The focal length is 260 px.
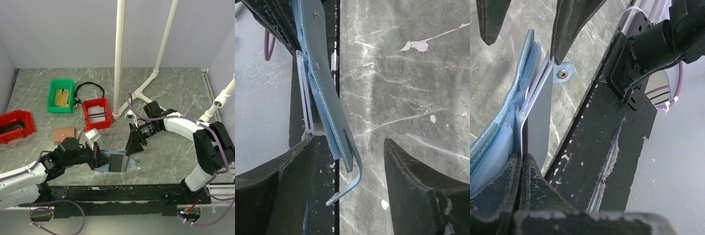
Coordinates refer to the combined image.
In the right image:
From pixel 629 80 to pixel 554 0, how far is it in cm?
15.8

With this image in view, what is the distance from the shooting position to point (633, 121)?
0.405 metres

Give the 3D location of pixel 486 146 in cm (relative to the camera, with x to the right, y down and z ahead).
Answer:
(-4.1, 1.2, 10.2)

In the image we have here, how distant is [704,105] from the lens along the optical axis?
0.613 metres

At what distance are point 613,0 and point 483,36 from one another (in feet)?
1.135

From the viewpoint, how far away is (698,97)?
59.8 centimetres

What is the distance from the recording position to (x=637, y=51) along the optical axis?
1.393ft

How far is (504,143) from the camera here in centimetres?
10.9

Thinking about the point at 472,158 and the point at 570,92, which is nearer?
the point at 472,158

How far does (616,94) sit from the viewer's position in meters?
0.396

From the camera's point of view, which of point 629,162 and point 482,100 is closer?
point 482,100

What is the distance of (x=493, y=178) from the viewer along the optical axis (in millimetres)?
100

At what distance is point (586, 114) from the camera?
0.343m

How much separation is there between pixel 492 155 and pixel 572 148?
21.0 centimetres

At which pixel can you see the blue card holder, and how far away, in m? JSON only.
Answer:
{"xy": [489, 148], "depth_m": 0.103}

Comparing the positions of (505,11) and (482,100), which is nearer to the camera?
(505,11)

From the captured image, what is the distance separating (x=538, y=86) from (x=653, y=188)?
310 mm

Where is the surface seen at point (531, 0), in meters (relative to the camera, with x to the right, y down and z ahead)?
(-0.070, -0.147, 0.327)
